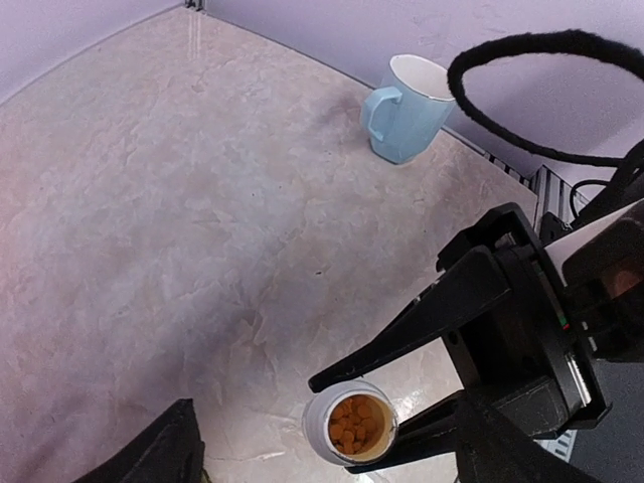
Depth estimate for the surface at <216, 208>, please. In cm, please. Format: JSON
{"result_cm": 33}
Determine the distance from the surface at <373, 342> to the surface at <394, 68>. In cm, please. Format: JSON
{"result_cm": 31}
If you stretched a string from the surface at <37, 265> straight to the surface at <490, 296>, how long would it be in cm? Format: JSON
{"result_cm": 35}
How far is the surface at <394, 68> from me, looking through this camera in cm? Format: JSON
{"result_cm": 34}
Tell me which of the surface at <37, 265> and the surface at <373, 342> is more distant from the lens. Format: JSON
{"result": "surface at <37, 265>"}
How far off is the surface at <273, 124> from whoever took this picture in cm? Format: JSON
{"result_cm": 40}
Let me know the depth of the surface at <490, 296>. In cm, please. Format: JSON
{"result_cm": 11}
Can you tell how far the surface at <288, 425> is from the camera in cm? Format: JSON
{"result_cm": 24}
